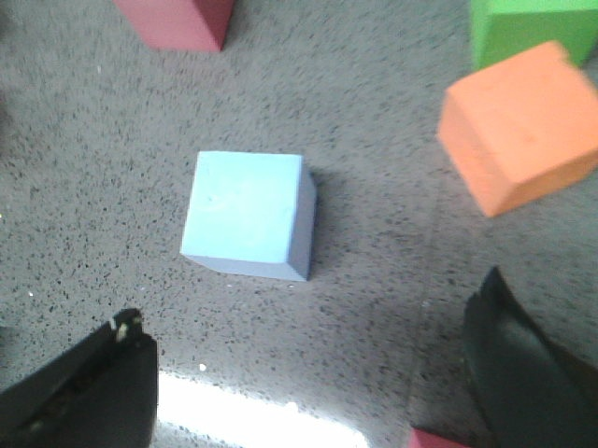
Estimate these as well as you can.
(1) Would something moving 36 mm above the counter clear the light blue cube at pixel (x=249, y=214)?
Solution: no
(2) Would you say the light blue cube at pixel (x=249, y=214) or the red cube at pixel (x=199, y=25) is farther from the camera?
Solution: the red cube
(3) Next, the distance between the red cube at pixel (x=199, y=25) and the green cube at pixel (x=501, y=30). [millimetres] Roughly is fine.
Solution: approximately 194 mm
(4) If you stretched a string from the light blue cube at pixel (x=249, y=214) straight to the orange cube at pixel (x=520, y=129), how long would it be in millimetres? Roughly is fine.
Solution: approximately 142 mm
